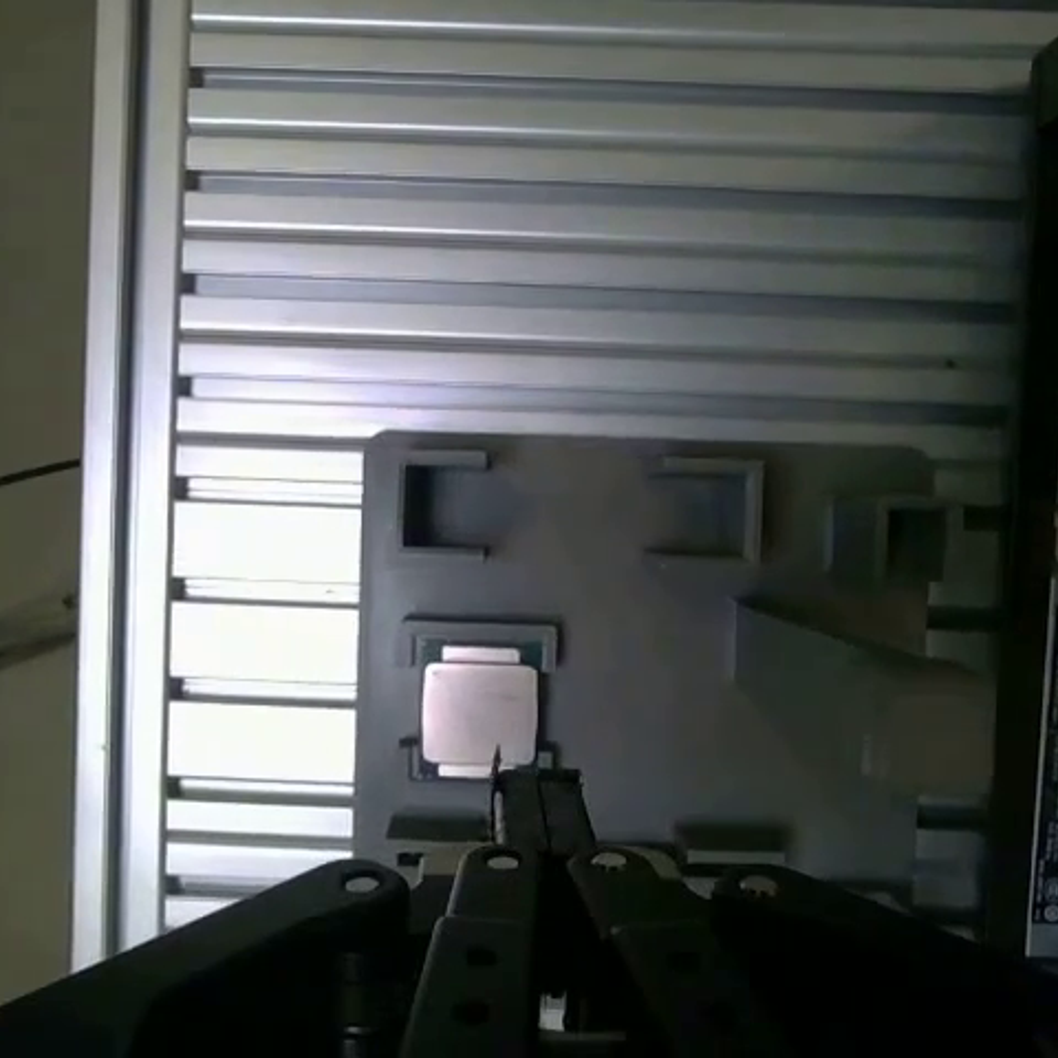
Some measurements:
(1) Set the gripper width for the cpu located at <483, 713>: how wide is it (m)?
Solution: Around 0.044 meters.
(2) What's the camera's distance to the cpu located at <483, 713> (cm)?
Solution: Around 32.0 centimeters.
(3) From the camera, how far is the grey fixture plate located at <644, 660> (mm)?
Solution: Around 334 millimeters.
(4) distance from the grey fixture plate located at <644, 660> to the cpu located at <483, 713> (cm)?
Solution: Around 6.6 centimeters.
